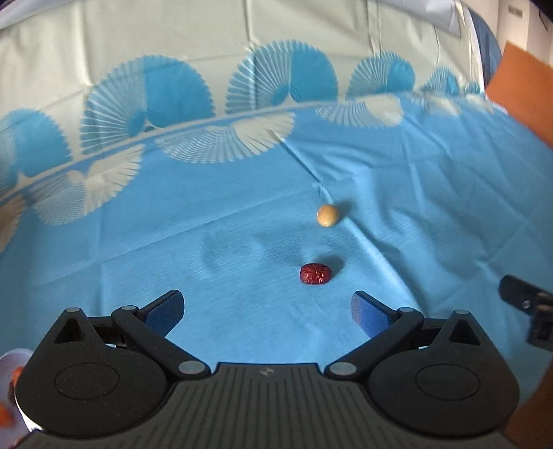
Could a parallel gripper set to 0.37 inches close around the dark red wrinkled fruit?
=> No.
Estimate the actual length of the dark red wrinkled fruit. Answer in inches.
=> Approximately 1.2 inches.
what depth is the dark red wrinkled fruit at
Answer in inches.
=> Approximately 9.4 inches.
